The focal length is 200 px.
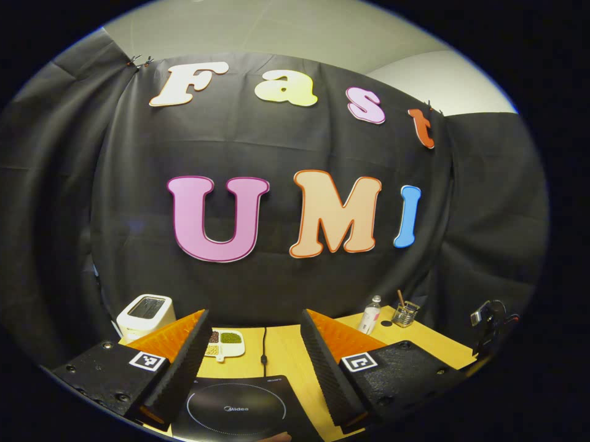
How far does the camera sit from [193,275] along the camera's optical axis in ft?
1.76

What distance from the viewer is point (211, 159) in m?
0.52

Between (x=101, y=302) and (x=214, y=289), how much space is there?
513 millimetres

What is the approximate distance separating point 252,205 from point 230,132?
10.79 inches

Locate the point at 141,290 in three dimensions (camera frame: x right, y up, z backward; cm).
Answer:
(-52.5, -28.3, -49.2)

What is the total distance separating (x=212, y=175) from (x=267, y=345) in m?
0.63

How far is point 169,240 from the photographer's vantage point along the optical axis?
51.2cm

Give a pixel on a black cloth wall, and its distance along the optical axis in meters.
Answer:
(257, 147), 0.545 meters

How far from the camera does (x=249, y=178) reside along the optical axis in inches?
21.18

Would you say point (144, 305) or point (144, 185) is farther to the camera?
point (144, 185)

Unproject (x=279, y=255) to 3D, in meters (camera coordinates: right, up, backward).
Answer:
(-0.046, -0.118, -0.590)

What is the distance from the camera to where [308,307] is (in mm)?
657

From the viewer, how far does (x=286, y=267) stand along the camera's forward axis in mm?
602

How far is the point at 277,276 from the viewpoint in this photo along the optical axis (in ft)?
1.97

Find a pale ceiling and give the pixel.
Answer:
[294, 31]

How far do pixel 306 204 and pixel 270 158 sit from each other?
0.19 meters

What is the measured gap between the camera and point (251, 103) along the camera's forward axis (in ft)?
1.76

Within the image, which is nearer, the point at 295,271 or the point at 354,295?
the point at 295,271
